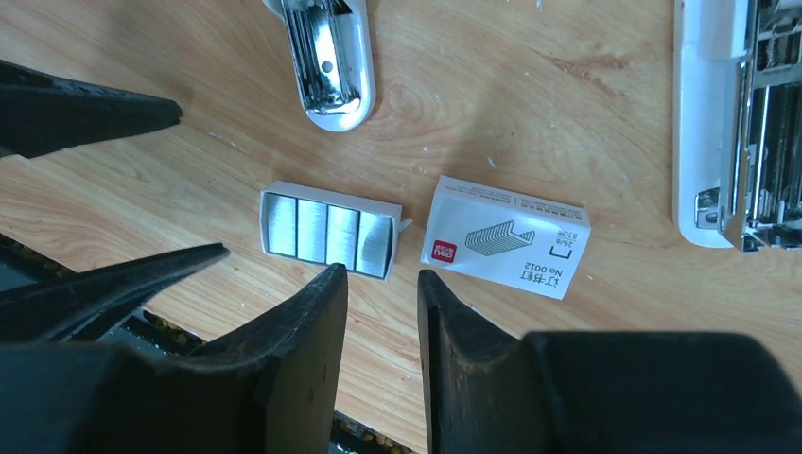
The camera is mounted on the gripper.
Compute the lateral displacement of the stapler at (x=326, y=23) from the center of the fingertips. 16 mm to the left
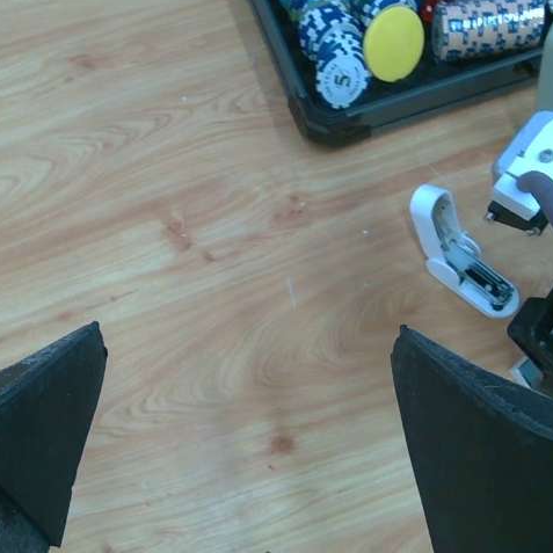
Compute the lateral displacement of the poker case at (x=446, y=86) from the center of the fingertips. 135 mm to the right
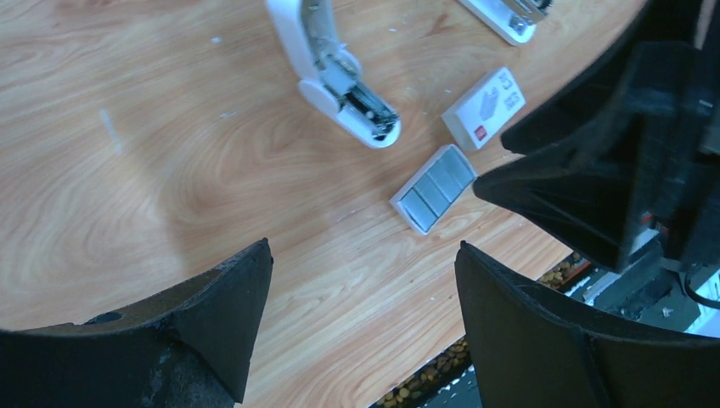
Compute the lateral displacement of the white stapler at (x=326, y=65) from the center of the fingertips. 20 mm to the left
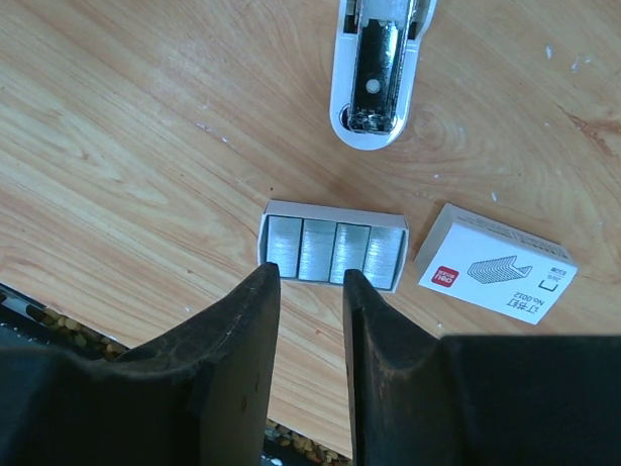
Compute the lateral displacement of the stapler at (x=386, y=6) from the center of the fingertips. 23 mm to the right
